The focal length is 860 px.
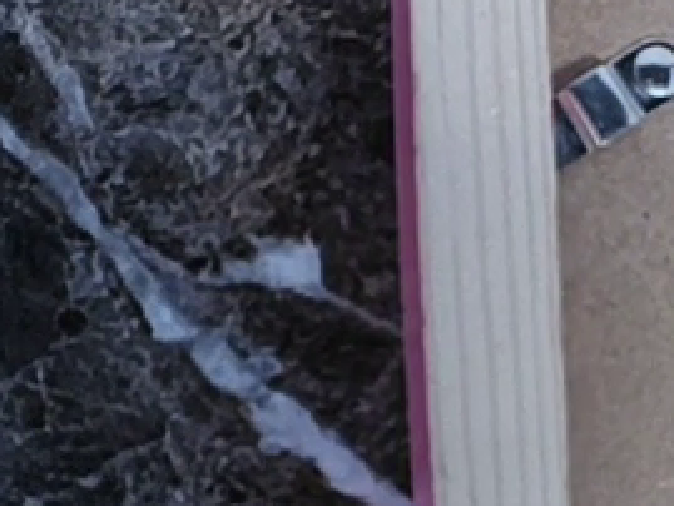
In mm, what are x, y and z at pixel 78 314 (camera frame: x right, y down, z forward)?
(-32, 7, 102)

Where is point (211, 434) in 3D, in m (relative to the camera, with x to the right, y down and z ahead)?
(-0.015, 0.022, 0.102)

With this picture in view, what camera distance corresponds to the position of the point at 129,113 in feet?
0.34

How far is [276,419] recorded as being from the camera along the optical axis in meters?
0.10

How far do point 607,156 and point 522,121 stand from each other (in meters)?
0.02

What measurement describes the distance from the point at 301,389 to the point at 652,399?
0.04m

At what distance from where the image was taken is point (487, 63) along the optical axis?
0.287ft

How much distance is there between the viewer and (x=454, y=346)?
0.283 ft

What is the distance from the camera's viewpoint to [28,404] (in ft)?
0.33

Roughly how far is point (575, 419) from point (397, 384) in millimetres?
22

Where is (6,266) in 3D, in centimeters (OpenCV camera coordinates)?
(-4.1, 0.2, 10.2)

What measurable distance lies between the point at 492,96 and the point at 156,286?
0.04m

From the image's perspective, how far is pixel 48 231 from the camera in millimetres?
102

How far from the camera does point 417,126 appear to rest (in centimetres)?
8.8

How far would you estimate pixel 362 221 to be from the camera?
0.10 m

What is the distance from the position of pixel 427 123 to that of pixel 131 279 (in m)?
0.04

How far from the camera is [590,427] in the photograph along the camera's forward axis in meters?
0.10
